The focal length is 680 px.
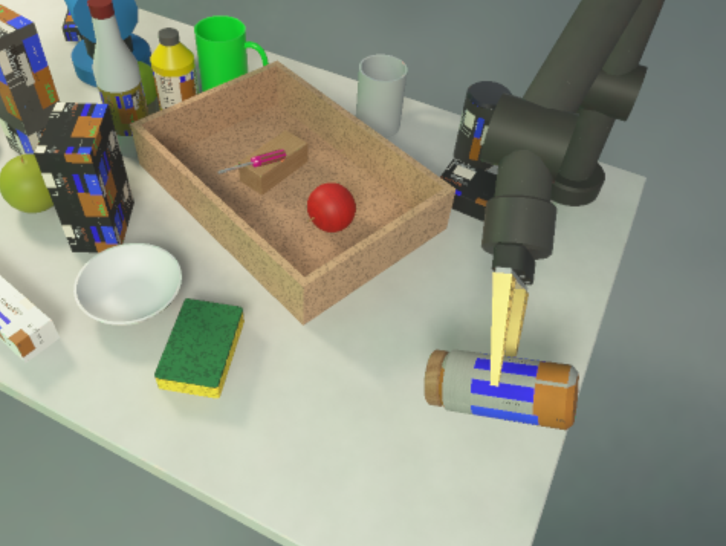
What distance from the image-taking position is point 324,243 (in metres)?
0.910

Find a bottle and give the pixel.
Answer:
(116,74)

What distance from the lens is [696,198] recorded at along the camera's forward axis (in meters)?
2.014

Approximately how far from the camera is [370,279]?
87.7cm

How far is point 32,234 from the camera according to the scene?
890 millimetres

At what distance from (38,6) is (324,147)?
66.8cm

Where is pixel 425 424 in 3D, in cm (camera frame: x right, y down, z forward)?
(6.9, 16.7, 75.1)

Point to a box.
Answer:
(12, 74)

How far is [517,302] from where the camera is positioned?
70.1 cm

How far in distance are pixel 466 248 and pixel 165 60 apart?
521mm

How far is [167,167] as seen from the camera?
0.908m

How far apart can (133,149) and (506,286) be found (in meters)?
0.629

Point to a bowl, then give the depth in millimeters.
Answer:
[127, 283], 843 millimeters

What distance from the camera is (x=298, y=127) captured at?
106.7cm

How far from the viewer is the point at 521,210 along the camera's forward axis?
0.650 m

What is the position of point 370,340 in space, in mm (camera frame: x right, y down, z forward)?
(9, 81, 818)

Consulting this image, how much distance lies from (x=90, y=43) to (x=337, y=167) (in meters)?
0.454
